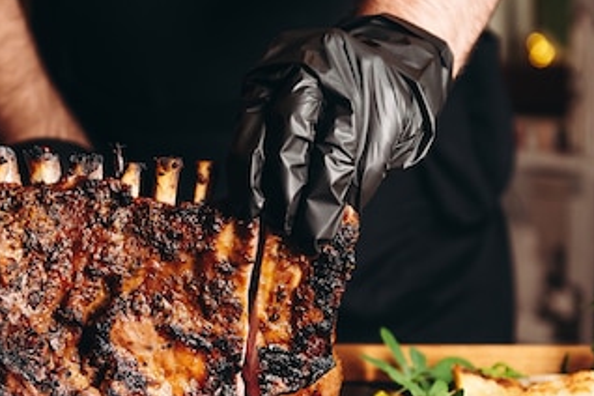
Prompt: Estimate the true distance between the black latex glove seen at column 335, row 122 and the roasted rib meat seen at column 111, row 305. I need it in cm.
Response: ~17.4 centimeters

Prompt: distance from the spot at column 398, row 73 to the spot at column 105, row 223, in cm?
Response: I'd say 20.1 centimeters.

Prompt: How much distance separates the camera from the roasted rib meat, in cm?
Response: Around 115.4 centimeters.

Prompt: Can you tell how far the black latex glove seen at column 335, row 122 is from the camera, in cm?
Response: Somewhere near 113.2 centimeters.

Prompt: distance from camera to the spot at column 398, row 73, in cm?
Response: I'd say 117.1 centimeters.

